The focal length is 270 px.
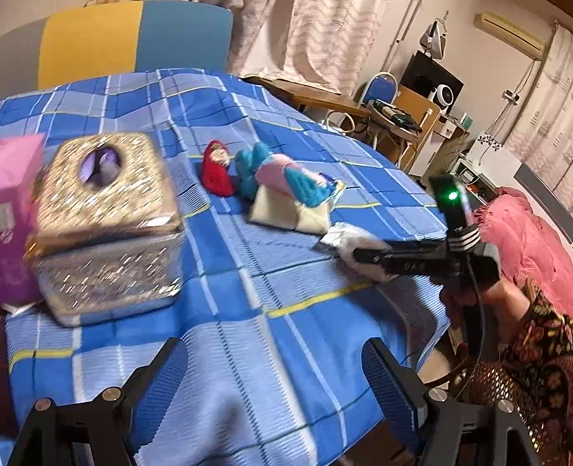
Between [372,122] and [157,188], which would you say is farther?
[372,122]

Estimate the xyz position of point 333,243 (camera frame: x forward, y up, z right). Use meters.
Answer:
(0.335, -0.013, 0.060)

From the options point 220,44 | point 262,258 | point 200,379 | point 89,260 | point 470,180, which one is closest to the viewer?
point 89,260

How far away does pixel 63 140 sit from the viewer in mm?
395

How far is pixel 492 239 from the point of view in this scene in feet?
2.408

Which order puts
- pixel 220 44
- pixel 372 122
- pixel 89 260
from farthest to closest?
pixel 372 122
pixel 220 44
pixel 89 260

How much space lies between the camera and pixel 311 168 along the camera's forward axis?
1.680ft

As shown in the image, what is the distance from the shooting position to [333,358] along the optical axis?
22.8 cm

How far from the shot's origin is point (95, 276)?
14.7 cm

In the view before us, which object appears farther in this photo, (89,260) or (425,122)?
(425,122)

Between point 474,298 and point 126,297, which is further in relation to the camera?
point 474,298

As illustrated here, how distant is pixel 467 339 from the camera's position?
0.234 metres

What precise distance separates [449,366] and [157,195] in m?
1.191

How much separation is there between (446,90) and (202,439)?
106.60 inches

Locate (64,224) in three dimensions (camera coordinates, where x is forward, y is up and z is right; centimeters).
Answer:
(12.5, 1.1, -13.9)

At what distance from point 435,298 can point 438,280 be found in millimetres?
124

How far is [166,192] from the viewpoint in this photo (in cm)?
18.1

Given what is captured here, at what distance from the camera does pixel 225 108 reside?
57.5 cm

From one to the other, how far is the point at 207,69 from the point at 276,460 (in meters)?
1.161

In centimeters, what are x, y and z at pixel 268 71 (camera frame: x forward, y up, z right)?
(112.3, 79.7, -7.8)

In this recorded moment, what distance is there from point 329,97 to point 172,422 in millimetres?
1344

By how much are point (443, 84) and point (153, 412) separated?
2.820m

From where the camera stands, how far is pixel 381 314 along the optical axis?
284 millimetres
